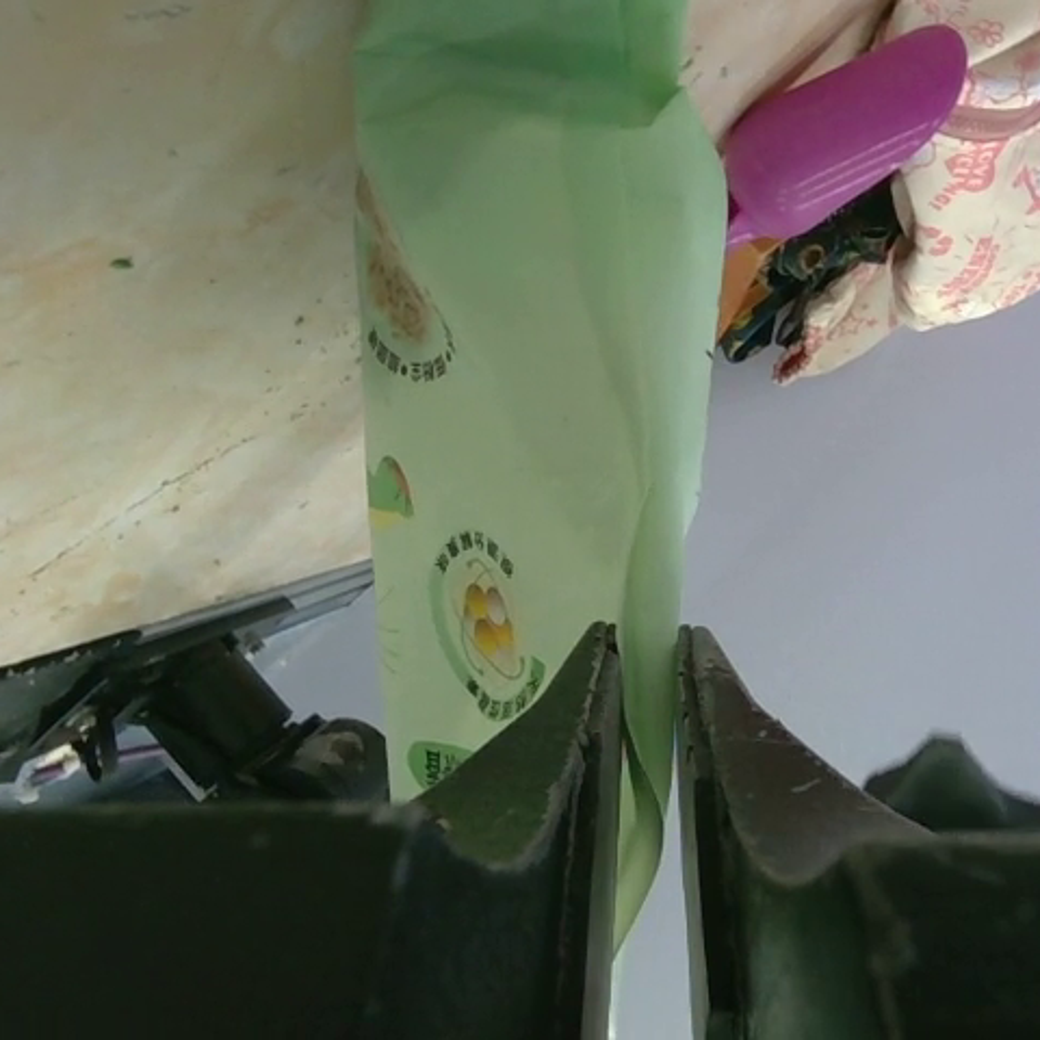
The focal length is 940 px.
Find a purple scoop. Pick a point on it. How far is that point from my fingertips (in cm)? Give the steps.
Where the fingertips would meet: at (650, 642), depth ≈ 14.9 cm
Purple scoop: at (835, 131), depth ≈ 41.4 cm
Ahead = object depth - fingertip depth = 41.4 - 14.9 = 26.5 cm
Right of the fingertips ≈ 8.2 cm
Down from the fingertips ≈ -19.2 cm
Total distance = sqrt(ahead^2 + right^2 + down^2) = sqrt(26.5^2 + 8.2^2 + (-19.2)^2) = 33.7 cm
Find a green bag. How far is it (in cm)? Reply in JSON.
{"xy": [542, 174], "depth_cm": 15.3}
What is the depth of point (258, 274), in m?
0.24
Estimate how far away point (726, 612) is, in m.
0.82
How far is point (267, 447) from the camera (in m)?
0.36
